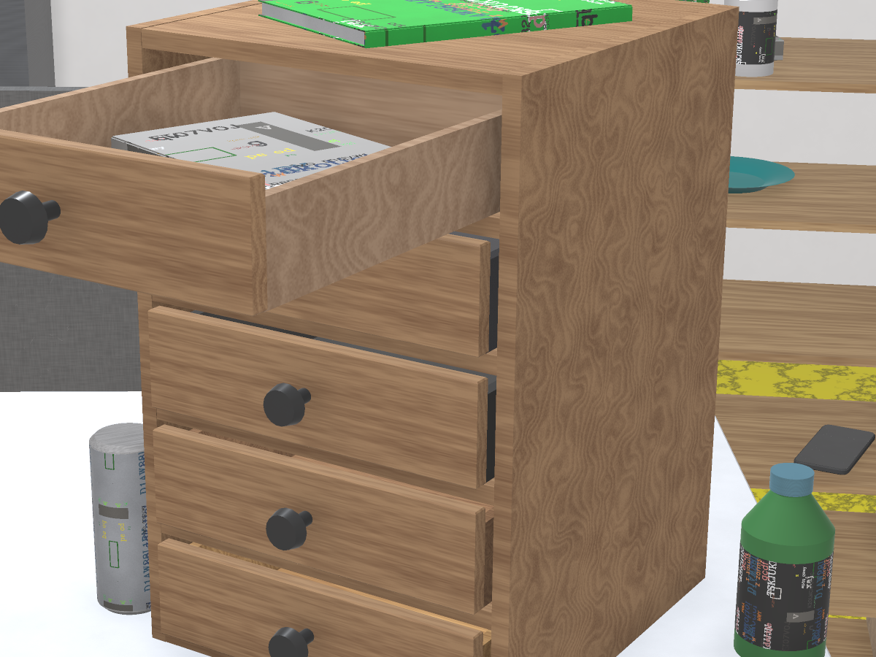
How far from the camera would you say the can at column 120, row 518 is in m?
1.37 m
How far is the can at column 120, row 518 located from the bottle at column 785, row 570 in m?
0.47 m
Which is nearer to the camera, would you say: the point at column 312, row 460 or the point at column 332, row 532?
The point at column 332, row 532
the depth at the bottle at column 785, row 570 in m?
1.30 m
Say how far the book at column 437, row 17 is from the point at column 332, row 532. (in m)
0.34 m
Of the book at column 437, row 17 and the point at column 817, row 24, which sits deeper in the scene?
The point at column 817, row 24
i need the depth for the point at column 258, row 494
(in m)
1.25 m
